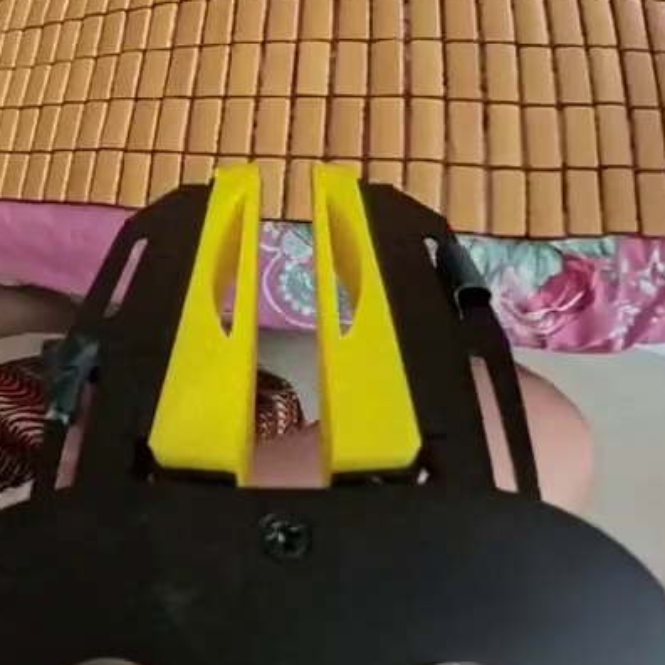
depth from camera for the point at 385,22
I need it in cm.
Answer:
It's about 24.8 cm away.
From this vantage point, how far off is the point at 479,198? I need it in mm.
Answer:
Approximately 255 mm.
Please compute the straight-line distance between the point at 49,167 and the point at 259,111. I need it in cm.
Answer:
Roughly 17.3 cm in a straight line.
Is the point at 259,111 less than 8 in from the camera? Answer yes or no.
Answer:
no
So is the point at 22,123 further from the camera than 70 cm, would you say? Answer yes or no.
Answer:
no
